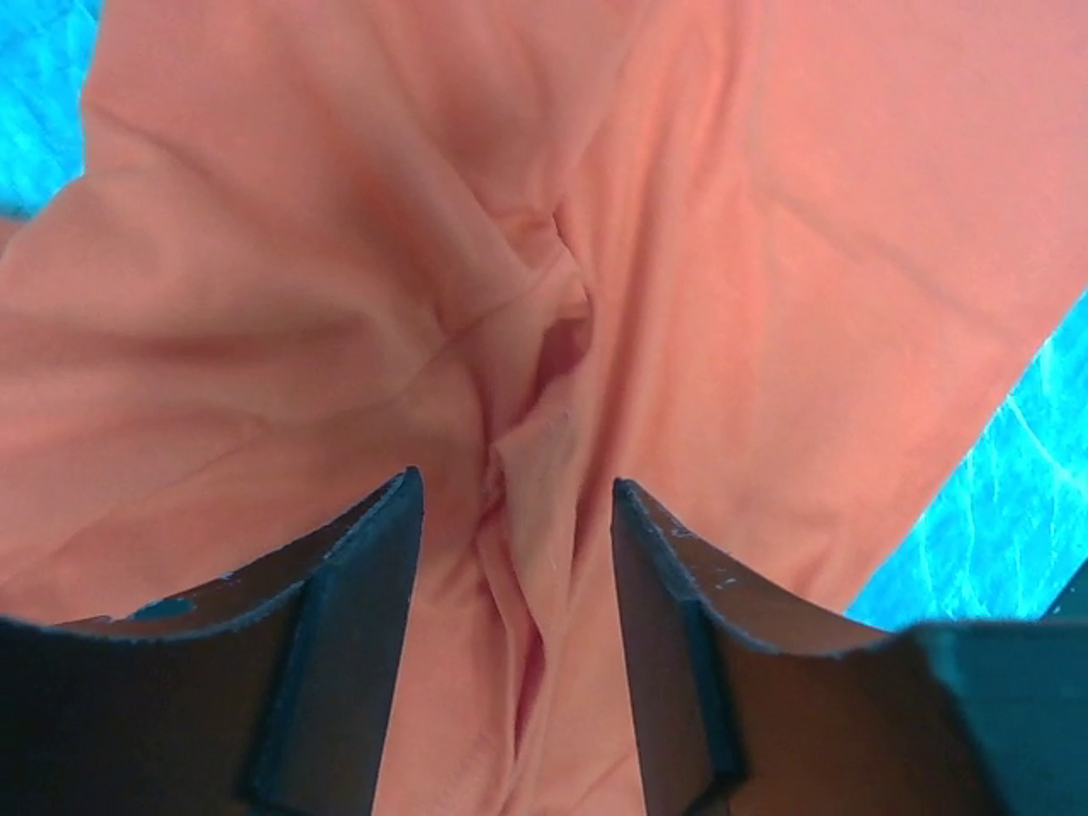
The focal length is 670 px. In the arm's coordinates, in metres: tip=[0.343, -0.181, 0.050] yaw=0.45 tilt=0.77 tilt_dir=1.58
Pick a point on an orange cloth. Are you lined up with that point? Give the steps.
Orange cloth: pixel (544, 374)
Going straight down, the gripper lands at: (467, 449)
Offset right in the picture: about 0.023 m
Offset up in the picture: about 0.020 m
Picture right, in the arm's axes = (cos(yaw), sin(yaw)) = (cos(0.45), sin(0.45)) = (0.900, 0.435)
Picture up, in the arm's axes = (-sin(yaw), cos(yaw)) = (-0.435, 0.900)
Move = offset right * picture right + offset up * picture up = 0.023 * (0.900, 0.435) + 0.020 * (-0.435, 0.900) = (0.012, 0.028) m
Target = tip + move = (0.343, -0.181) + (0.012, 0.028) = (0.355, -0.153) m
Length of the move = sqrt(0.012^2 + 0.028^2) = 0.030 m
Lined up (within 0.02 m)? 0.030 >= 0.02, so no
